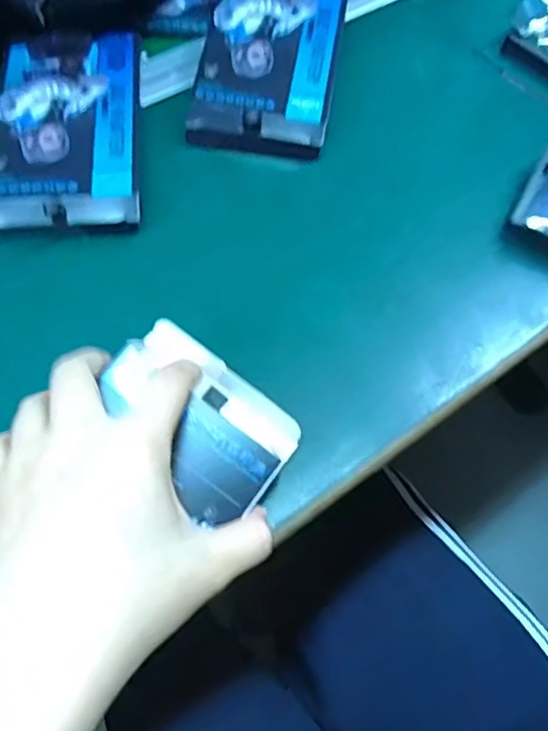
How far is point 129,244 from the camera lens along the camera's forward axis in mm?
350

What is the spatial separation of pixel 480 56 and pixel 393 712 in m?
0.500

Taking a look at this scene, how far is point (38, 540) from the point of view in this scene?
203 mm

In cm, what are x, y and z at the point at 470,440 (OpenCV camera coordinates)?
(38.8, 14.8, 116.3)

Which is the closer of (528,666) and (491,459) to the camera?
(528,666)

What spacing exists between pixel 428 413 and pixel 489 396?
0.884 meters

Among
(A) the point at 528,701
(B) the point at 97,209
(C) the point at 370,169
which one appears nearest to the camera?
(B) the point at 97,209

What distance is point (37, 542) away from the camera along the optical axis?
0.664 ft

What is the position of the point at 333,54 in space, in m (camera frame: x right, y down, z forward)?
(0.041, -0.218, 0.409)

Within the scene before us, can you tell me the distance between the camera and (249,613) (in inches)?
22.40

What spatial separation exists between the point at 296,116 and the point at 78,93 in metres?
0.146

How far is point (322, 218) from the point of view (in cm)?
37.1

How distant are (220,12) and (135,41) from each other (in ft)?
0.211

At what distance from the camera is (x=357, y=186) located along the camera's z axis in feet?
1.259

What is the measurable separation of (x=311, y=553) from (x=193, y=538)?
397 mm

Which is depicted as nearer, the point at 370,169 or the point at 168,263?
the point at 168,263

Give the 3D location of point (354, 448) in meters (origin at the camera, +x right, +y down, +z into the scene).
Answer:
(0.042, 0.043, 0.306)

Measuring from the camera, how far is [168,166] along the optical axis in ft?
1.229

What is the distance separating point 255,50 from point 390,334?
0.737 ft

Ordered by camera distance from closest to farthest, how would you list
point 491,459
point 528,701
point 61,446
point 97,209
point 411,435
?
point 61,446 → point 411,435 → point 97,209 → point 528,701 → point 491,459

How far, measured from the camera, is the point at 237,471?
268 millimetres

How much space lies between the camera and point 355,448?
0.306 m

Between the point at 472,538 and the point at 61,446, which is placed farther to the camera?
the point at 472,538
